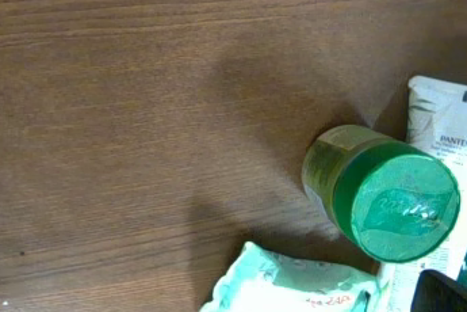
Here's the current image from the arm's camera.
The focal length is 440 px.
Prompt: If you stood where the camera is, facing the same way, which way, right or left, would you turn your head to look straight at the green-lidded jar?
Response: right

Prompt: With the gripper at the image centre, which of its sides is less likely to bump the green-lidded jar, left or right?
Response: left

